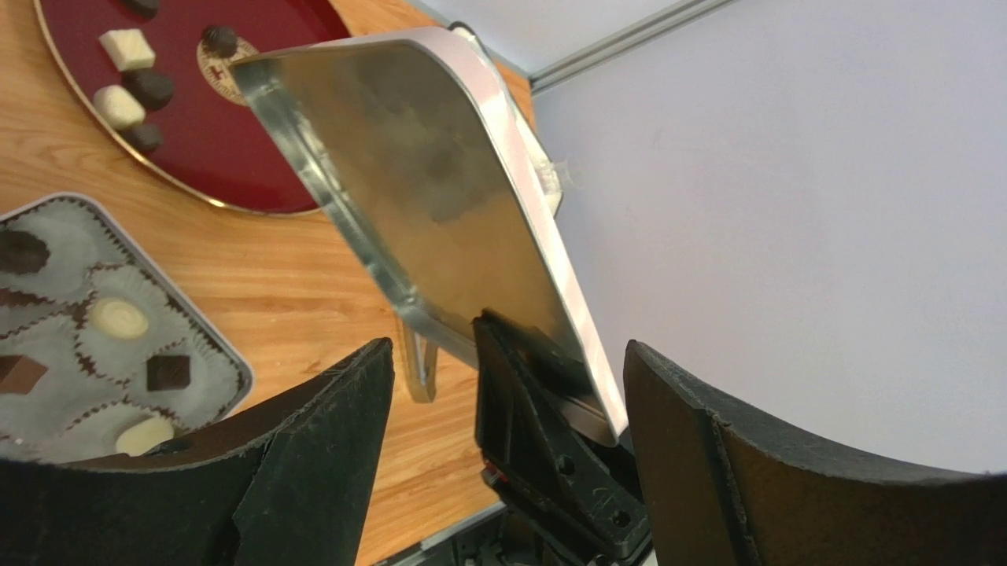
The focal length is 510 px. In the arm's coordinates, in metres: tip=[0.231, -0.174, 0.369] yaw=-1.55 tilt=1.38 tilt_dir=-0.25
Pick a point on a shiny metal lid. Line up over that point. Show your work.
Shiny metal lid: at (382, 108)
Spot straight below the gripper: (107, 419)
Offset right in the picture ≈ -0.024 m (measured parallel to the ground, though from here the point appears right of the landing spot)
Offset up in the picture ≈ 0.093 m
Picture right, in the arm's axes = (cos(yaw), sin(yaw)) = (cos(-1.55), sin(-1.55)) = (0.021, -1.000)
Picture up, in the arm's axes = (-sin(yaw), cos(yaw)) = (1.000, 0.021)
Move = offset right * picture right + offset up * picture up = -0.024 * (0.021, -1.000) + 0.093 * (1.000, 0.021) = (0.092, 0.026) m
Goal = tip + move = (0.231, -0.174) + (0.092, 0.026) = (0.323, -0.148) m
Length of the move = sqrt(0.092^2 + 0.026^2) = 0.096 m
Lined up to begin with (within 0.02 m)? 0.096 >= 0.02, so no
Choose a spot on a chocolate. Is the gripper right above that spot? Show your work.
Chocolate: at (22, 248)
Spot straight below the gripper: (107, 419)
Offset right in the picture ≈ -0.069 m
Offset up in the picture ≈ 0.098 m
Picture right, in the arm's axes = (cos(yaw), sin(yaw)) = (cos(-1.55), sin(-1.55)) = (0.021, -1.000)
Picture up, in the arm's axes = (-sin(yaw), cos(yaw)) = (1.000, 0.021)
Move = offset right * picture right + offset up * picture up = -0.069 * (0.021, -1.000) + 0.098 * (1.000, 0.021) = (0.097, 0.071) m
Goal = tip + move = (0.231, -0.174) + (0.097, 0.071) = (0.328, -0.103) m
Length of the move = sqrt(0.097^2 + 0.071^2) = 0.120 m
Lined up (within 0.02 m)? 0.120 >= 0.02, so no
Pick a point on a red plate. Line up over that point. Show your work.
Red plate: at (218, 158)
Spot straight below the gripper: (107, 419)
Offset right in the picture ≈ 0.033 m
Offset up in the picture ≈ 0.233 m
Picture right, in the arm's axes = (cos(yaw), sin(yaw)) = (cos(-1.55), sin(-1.55)) = (0.021, -1.000)
Picture up, in the arm's axes = (-sin(yaw), cos(yaw)) = (1.000, 0.021)
Move = offset right * picture right + offset up * picture up = 0.033 * (0.021, -1.000) + 0.233 * (1.000, 0.021) = (0.234, -0.028) m
Goal = tip + move = (0.231, -0.174) + (0.234, -0.028) = (0.465, -0.202) m
Length of the move = sqrt(0.234^2 + (-0.028)^2) = 0.236 m
Lined up to begin with (within 0.02 m)? 0.236 >= 0.02, so no
